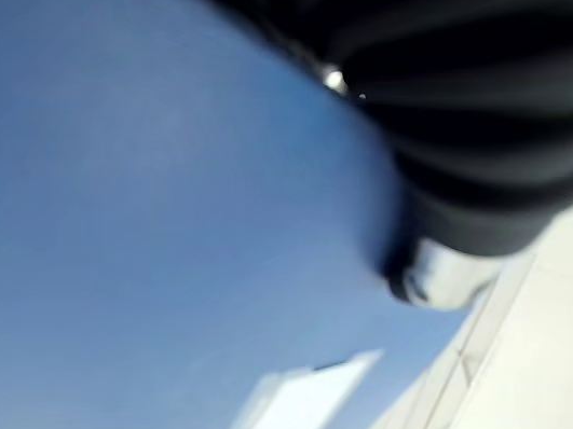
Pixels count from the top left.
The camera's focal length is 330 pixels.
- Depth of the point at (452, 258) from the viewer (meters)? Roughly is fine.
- About 0.07 meters.
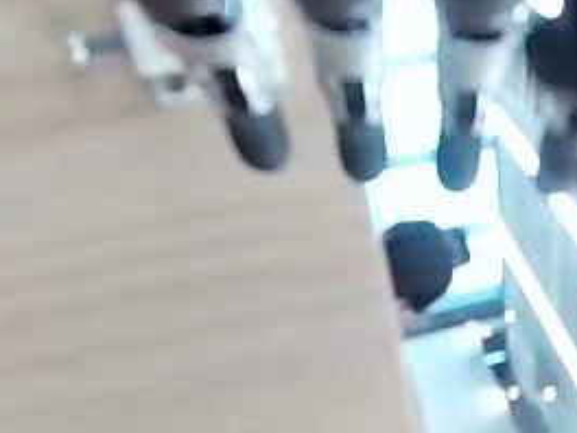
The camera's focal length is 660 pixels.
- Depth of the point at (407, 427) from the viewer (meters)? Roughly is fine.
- About 0.19 meters.
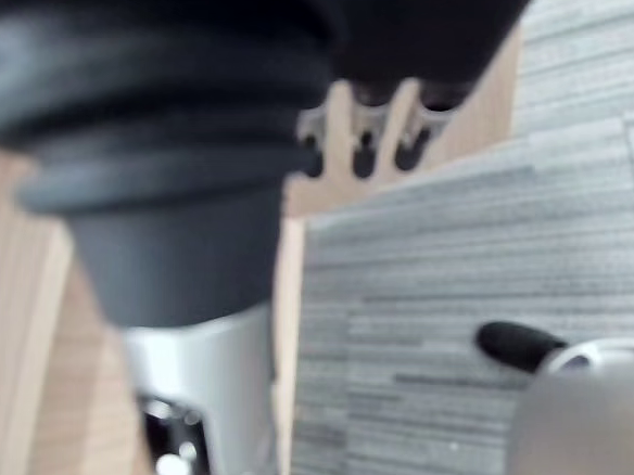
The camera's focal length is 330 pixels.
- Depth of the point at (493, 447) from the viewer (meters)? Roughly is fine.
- About 0.50 meters.
